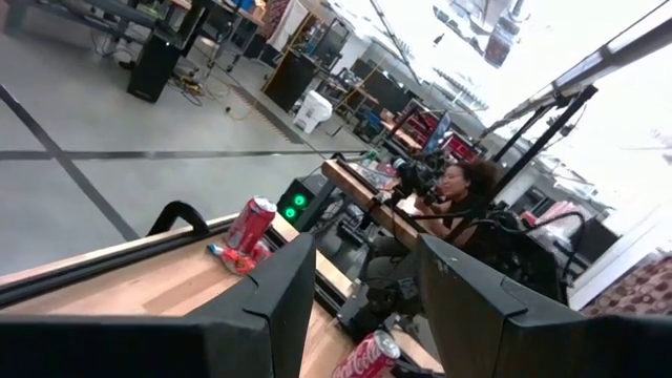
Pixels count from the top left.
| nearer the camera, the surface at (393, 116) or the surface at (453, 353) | the surface at (453, 353) |
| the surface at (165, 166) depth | 243 centimeters |
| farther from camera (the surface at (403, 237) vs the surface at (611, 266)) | the surface at (611, 266) |
